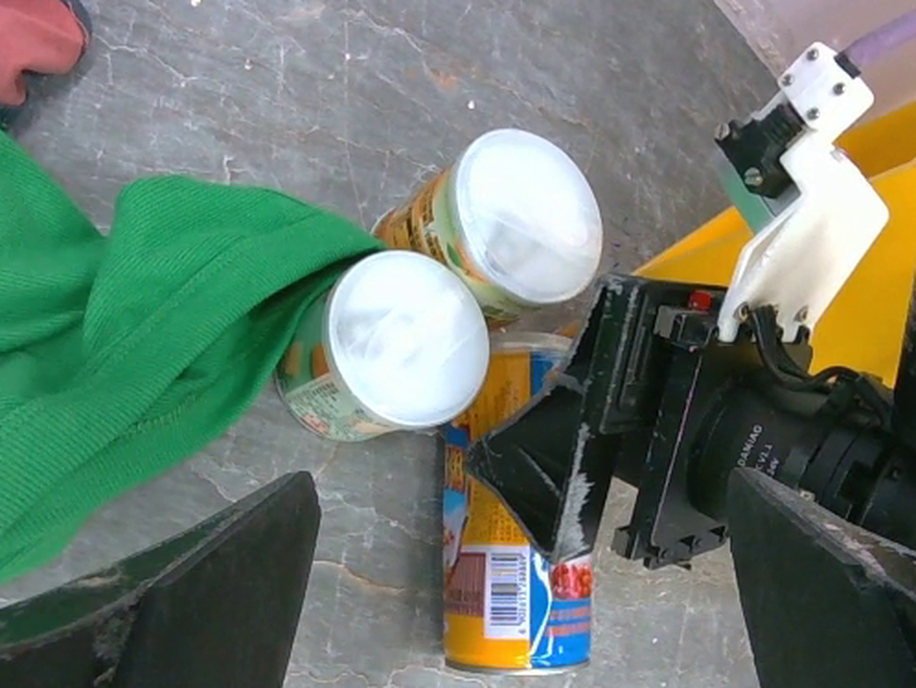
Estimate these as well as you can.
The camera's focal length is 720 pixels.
**Question:** To centre the green cloth at (96, 357) in the photo, should the camera be panned right or left?
**Answer:** left

**Question:** To reach the green cloth at (96, 357) from the image centre, should the gripper move away from or towards the image's right edge?
**Answer:** away from

